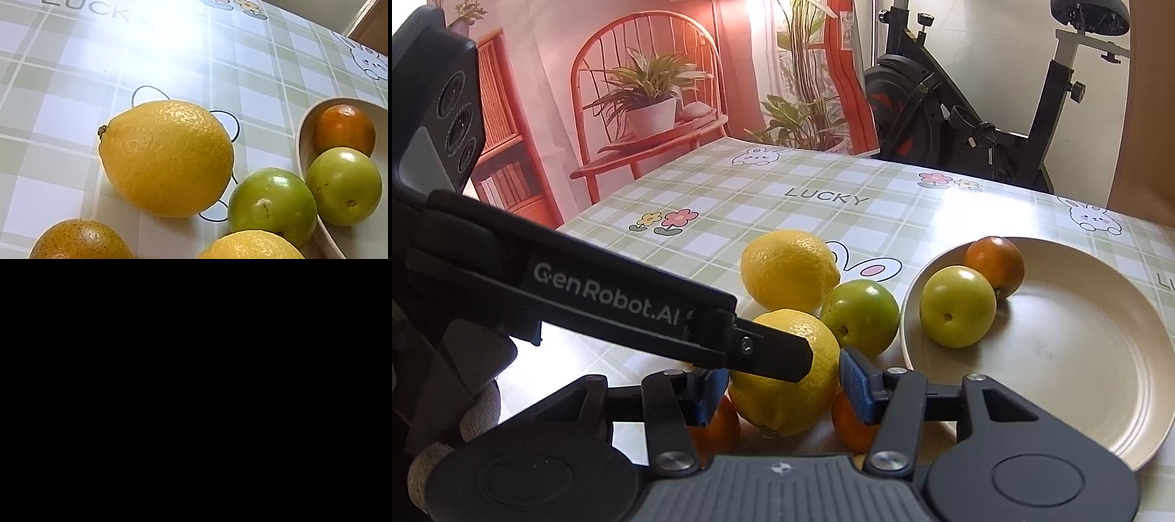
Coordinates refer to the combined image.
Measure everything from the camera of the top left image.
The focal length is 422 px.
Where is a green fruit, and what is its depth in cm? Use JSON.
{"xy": [273, 204], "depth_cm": 19.4}
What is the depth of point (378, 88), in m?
0.42
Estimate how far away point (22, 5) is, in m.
0.25
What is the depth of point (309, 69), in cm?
37.2
